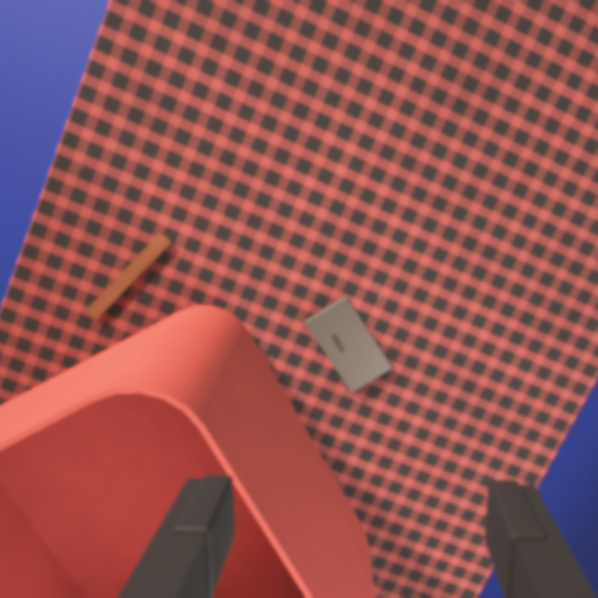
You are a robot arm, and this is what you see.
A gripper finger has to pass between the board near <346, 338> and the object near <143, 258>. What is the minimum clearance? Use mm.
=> ~132 mm
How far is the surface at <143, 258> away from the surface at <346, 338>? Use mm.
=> ~186 mm
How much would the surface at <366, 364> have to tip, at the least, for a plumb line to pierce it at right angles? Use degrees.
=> ~0°
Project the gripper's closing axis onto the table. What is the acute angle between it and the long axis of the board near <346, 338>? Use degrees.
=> ~57°
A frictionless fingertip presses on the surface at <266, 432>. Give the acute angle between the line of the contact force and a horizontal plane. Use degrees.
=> ~0°
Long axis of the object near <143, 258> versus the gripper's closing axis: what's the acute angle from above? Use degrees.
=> ~45°
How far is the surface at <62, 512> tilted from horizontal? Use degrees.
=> ~0°
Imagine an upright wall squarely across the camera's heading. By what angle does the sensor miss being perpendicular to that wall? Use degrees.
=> ~12°
